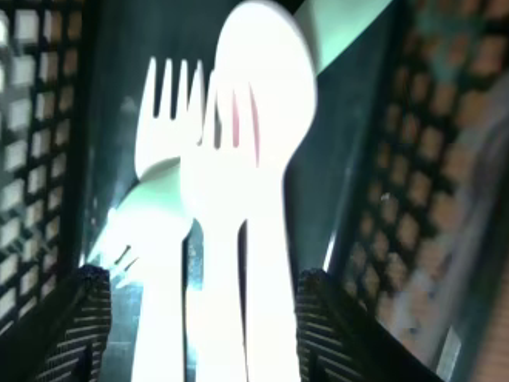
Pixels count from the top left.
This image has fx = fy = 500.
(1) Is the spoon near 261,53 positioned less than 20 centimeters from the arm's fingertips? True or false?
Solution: true
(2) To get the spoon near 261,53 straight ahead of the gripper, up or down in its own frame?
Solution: up
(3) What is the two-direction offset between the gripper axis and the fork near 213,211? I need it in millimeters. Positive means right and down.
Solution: 4, 24
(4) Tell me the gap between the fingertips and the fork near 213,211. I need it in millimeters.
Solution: 70
